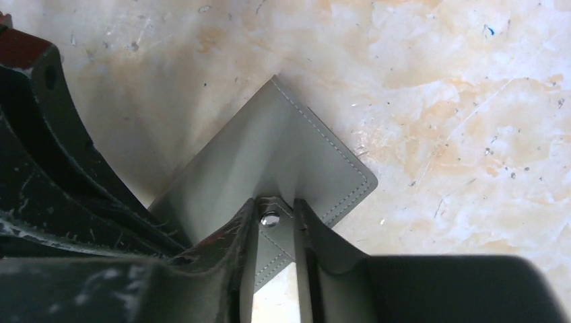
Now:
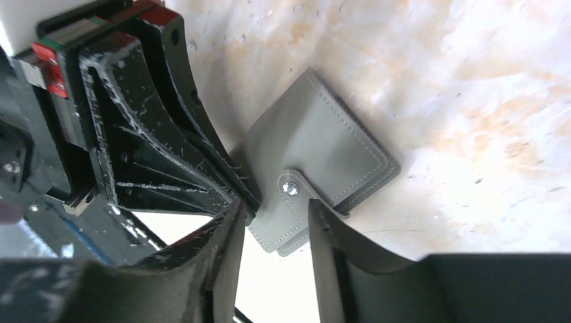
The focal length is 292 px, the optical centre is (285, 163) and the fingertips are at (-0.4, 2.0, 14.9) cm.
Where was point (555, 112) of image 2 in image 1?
[466, 114]
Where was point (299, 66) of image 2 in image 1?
[216, 80]
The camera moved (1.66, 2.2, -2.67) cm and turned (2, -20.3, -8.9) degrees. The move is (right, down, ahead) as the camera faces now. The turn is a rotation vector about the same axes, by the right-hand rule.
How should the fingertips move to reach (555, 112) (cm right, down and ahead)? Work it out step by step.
Same point in image 1: (466, 114)
Lens distortion: small
Corrected for the turn = (466, 114) rotated by (-2, 20.3, 8.9) degrees = (666, 157)
Disparity in x = 666 - 555 = 111 px
Pixels from centre = 666 - 285 = 381 px
Depth = (focal length * move right - pixels from centre * move ahead) / disparity = (292 * 1.66 - 381 * (-2.67)) / 111 = (484.72 - (-1017.27)) / 111 = 1501.99 / 111 = 13.5 cm
Right of the camera ≈ 12.7 cm
Down from the camera ≈ -2.4 cm
Offset = (right, down, depth) - fingertips = (12.7, -2.4, 13.5) - (-0.4, 2.0, 14.9) = (13.1, -4.4, -1.4) cm
Between the fingers? no
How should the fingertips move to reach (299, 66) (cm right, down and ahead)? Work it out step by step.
Same point in image 1: (216, 80)
Lens distortion: small
Corrected for the turn = (216, 80) rotated by (-2, 20.3, 8.9) degrees = (333, 90)
Disparity in x = 333 - 299 = 34 px
Pixels from centre = 333 - 285 = 48 px
Depth = (focal length * move right - pixels from centre * move ahead) / disparity = (292 * 1.66 - 48 * (-2.67)) / 34 = (484.72 - (-128.16)) / 34 = 612.88 / 34 = 18.0 cm
Right of the camera = (x - centre x) * depth / focal length = (299 - 285) * 18.0 / 292 = 0.9 cm
Down from the camera = (y - centre y) * depth / focal length = (66 - 163) * 18.0 / 292 = -6.0 cm
Offset = (right, down, depth) - fingertips = (0.9, -6.0, 18.0) - (-0.4, 2.0, 14.9) = (1.3, -8.0, 3.1) cm
Between the fingers? no
